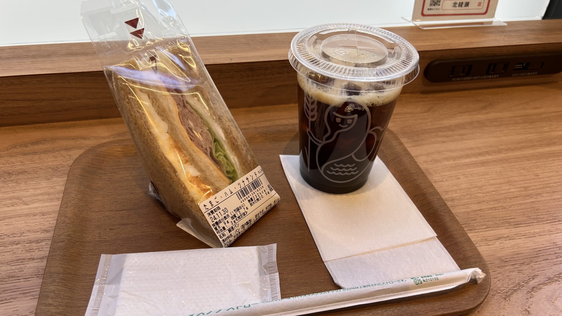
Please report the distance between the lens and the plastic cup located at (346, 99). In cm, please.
Approximately 29.7cm.
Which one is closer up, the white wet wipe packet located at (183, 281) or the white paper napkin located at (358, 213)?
The white wet wipe packet.
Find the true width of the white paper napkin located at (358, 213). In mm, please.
Approximately 105mm.
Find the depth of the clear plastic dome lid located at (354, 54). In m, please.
Approximately 0.304m.
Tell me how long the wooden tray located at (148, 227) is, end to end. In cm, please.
Approximately 32.4cm.
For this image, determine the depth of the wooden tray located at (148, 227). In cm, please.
Approximately 32.2cm.
